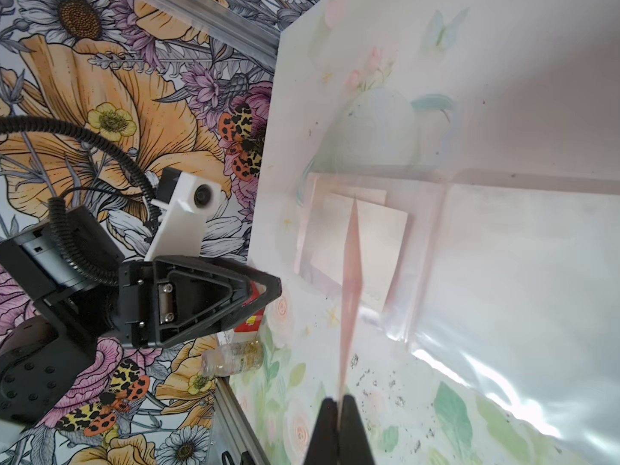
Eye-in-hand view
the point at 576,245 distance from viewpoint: 160 mm
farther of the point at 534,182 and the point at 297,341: the point at 297,341
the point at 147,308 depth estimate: 241 mm
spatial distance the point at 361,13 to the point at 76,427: 822 mm
